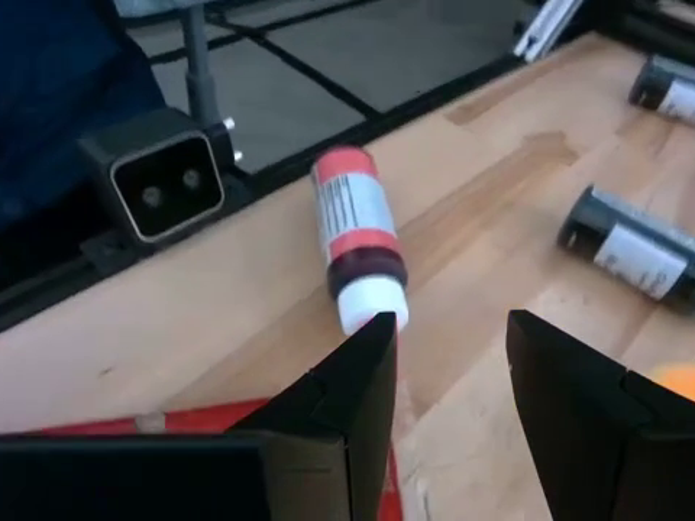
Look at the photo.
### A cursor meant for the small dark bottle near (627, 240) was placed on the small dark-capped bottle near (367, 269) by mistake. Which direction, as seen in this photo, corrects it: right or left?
Right

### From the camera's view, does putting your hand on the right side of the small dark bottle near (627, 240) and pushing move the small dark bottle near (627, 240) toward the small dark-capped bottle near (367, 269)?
Yes

